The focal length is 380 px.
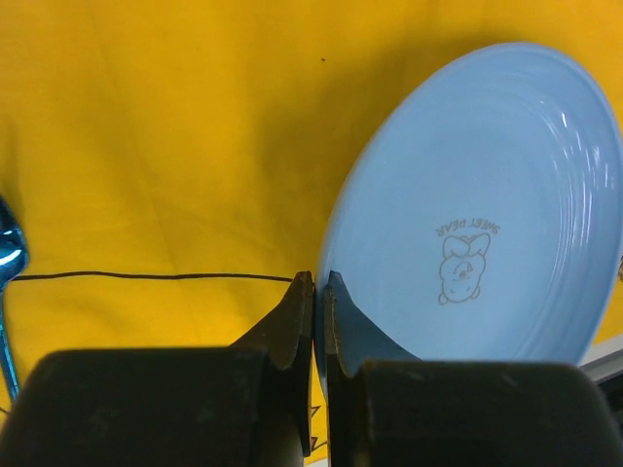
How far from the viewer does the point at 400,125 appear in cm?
14.8

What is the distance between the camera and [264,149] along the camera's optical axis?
14.8 centimetres

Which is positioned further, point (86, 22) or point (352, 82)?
point (352, 82)

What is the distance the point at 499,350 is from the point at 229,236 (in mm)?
174

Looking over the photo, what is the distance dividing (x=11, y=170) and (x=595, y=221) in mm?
271

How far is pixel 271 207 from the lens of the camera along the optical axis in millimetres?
161

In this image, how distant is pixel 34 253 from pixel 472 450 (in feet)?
0.523

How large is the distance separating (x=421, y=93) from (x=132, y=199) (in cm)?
11.6

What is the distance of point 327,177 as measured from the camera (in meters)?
0.163

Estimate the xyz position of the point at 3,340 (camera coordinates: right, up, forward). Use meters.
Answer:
(-0.123, -0.042, 0.148)

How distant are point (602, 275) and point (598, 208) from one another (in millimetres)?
41

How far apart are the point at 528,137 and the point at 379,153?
0.082 m

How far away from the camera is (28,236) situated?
5.31 inches

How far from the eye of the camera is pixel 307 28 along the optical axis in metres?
0.134

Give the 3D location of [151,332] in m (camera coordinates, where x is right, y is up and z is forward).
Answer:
(-0.074, -0.044, 0.169)

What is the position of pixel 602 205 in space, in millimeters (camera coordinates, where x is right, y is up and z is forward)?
(157, 16, 207)

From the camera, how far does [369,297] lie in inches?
6.82

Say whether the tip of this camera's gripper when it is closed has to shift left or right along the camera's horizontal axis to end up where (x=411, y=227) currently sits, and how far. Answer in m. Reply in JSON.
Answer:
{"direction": "right", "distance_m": 0.042}

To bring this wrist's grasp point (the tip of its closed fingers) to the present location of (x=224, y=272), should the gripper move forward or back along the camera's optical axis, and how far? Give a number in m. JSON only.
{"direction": "forward", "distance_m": 0.018}

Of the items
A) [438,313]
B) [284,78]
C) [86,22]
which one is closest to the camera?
[86,22]

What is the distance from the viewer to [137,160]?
0.135m

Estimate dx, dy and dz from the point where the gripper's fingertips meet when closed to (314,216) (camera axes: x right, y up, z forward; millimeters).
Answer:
(-2, 27, 20)

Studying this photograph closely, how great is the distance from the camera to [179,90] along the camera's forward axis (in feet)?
0.426

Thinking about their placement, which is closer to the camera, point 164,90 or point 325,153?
point 164,90

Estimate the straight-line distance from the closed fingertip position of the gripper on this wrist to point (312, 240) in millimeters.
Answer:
30

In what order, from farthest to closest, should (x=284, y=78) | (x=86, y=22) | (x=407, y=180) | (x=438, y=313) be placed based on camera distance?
1. (x=438, y=313)
2. (x=407, y=180)
3. (x=284, y=78)
4. (x=86, y=22)

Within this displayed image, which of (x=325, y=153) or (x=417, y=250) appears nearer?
(x=325, y=153)
